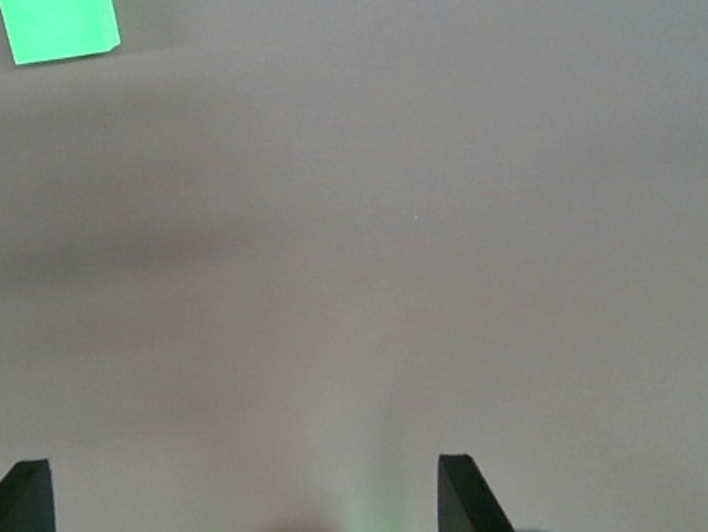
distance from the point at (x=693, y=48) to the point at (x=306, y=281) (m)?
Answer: 0.367m
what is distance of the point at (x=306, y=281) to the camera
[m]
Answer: 0.561m
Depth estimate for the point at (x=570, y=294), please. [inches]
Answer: 24.3in
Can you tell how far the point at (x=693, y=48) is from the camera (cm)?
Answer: 54.5cm
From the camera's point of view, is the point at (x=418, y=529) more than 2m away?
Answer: no
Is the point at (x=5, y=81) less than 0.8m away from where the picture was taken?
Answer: yes
